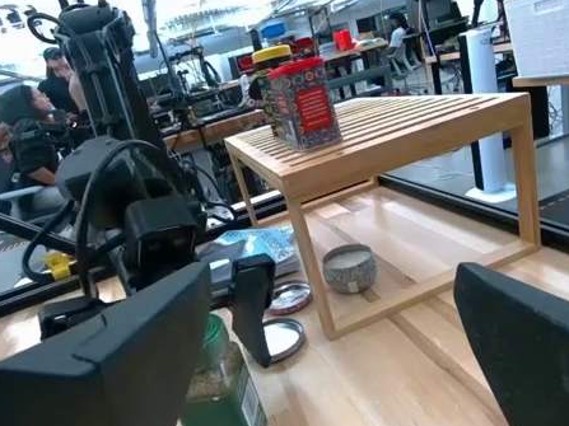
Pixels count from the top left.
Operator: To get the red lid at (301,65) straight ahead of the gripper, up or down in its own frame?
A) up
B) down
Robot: A)
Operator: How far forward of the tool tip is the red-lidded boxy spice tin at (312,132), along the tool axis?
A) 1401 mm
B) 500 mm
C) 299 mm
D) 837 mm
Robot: C)
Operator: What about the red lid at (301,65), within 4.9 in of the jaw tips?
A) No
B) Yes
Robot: A)
